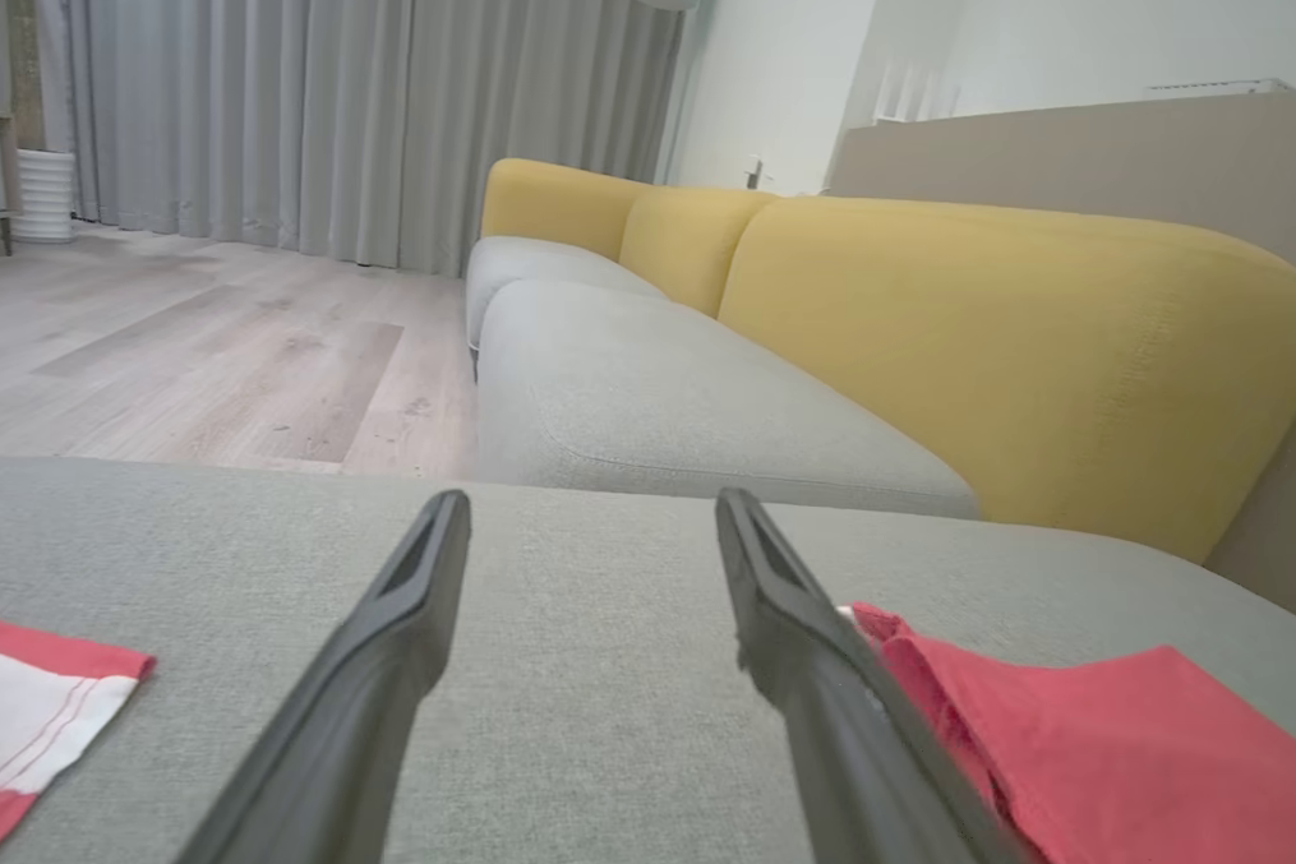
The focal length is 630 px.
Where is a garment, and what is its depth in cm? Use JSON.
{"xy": [1158, 790], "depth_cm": 20.3}
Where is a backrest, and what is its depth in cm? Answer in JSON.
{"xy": [1079, 346], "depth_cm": 69.2}
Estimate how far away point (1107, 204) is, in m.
0.982
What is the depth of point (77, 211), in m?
3.060
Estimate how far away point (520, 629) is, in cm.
27.9
